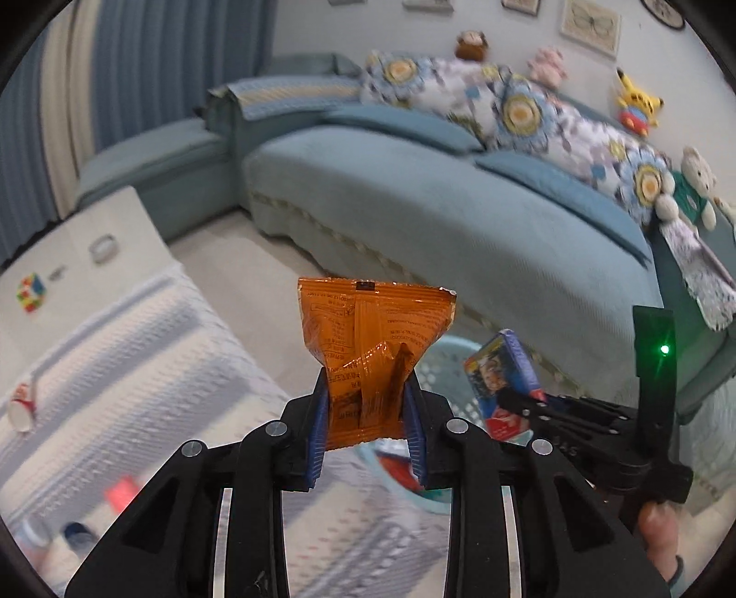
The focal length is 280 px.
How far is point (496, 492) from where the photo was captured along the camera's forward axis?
0.05 m

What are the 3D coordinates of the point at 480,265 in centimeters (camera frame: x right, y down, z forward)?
(24.9, -8.7, 59.3)

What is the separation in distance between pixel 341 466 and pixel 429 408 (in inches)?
7.25

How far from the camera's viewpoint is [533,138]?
762mm

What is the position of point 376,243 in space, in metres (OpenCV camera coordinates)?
(0.023, -0.167, 0.758)

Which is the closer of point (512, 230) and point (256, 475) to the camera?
point (256, 475)

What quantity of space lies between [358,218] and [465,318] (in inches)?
15.34

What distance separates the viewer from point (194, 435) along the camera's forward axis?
0.22 meters

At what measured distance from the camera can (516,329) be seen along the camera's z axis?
0.61 meters

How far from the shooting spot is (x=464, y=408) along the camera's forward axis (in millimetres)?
493

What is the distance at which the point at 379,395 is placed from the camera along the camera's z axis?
0.343 ft

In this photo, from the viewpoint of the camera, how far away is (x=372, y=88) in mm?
1028

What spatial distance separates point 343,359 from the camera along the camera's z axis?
104 millimetres

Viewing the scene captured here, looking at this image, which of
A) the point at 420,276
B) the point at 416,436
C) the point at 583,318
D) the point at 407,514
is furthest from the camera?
the point at 420,276

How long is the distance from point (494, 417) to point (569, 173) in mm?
962

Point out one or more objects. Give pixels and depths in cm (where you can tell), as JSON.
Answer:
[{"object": "orange snack wrapper", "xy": [372, 341], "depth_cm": 10.8}, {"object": "light blue mesh basket", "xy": [441, 354]}, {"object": "paper cup", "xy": [23, 405]}, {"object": "puzzle cube", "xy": [31, 292]}, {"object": "box", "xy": [503, 382], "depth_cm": 21.2}, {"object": "teal sofa", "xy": [459, 221], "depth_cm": 58.3}]

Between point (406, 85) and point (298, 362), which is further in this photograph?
point (406, 85)

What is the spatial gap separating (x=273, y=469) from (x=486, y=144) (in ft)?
3.93
